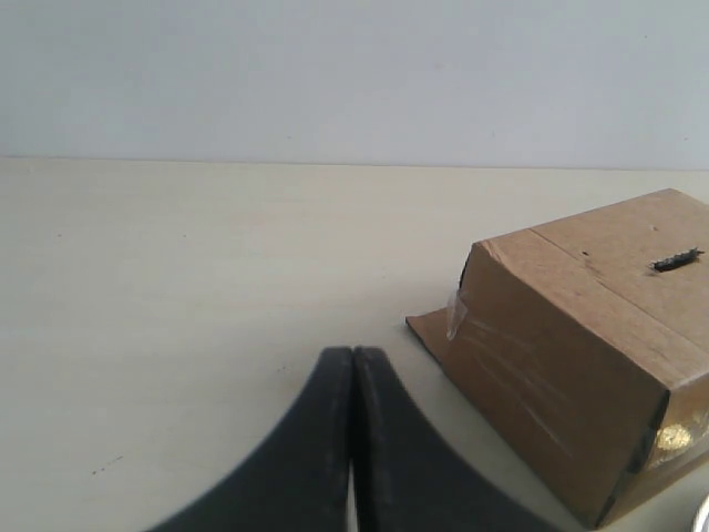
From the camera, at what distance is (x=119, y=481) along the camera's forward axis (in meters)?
0.30

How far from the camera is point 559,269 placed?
0.31 metres

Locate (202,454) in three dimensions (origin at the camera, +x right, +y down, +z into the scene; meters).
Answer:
(-0.087, 0.123, 0.318)

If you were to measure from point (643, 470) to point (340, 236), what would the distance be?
0.33 metres

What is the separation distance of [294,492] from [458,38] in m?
0.62

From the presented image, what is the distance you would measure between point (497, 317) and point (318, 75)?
1.341 feet

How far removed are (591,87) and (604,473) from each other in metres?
0.52

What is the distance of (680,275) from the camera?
313 mm

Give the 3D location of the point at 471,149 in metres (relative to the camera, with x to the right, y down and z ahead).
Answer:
(0.153, -0.118, 0.700)

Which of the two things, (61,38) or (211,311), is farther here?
(61,38)

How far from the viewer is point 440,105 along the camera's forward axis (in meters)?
0.66

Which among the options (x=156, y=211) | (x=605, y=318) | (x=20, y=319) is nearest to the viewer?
(x=605, y=318)

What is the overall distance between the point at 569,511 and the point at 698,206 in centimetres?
23.1

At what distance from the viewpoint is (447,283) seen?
0.48 metres

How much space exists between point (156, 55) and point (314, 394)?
598 mm

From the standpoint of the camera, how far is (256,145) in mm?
676

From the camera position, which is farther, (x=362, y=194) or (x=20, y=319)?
(x=362, y=194)

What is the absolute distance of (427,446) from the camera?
79 mm

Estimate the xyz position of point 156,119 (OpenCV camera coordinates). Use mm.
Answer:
(-231, -144, 647)

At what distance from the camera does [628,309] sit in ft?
0.93

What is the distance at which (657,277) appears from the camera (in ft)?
1.02

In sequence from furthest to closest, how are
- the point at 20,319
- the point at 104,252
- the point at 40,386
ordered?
1. the point at 104,252
2. the point at 20,319
3. the point at 40,386

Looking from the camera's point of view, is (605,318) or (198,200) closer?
(605,318)
